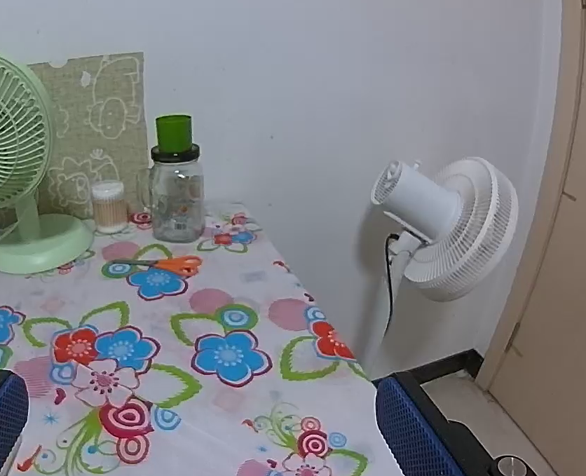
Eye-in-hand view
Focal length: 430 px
Q1. For this image, determine the depth of point (119,314). Tell me briefly.
A1. From where the picture was taken, point (119,314) is about 46.8 centimeters away.

Q2. From point (153,337), how far is point (119,314)? Tell me briefly.
A2. Between point (153,337) and point (119,314), the distance is 6.2 centimeters.

Q3. In terms of distance from the camera, does point (462,174) exceed point (261,14)?
A3. yes

Q4. Can you tell how far point (439,386) is from the camera? Tell me briefly.
A4. Looking through the camera, point (439,386) is about 137.6 centimeters away.

Q5. Which has the lower depth value, point (153,337) or point (310,224)? Tell me briefly.
A5. Between point (153,337) and point (310,224), the one closer to the camera is point (153,337).

Q6. Does the gap between the lens and point (156,419) exceed 10 centimeters?
A6. yes

Q7. Any idea how far point (439,386) is from point (261,14)? Tell me briefly.
A7. As the crow flies, point (439,386) to point (261,14) is 126.2 centimeters.

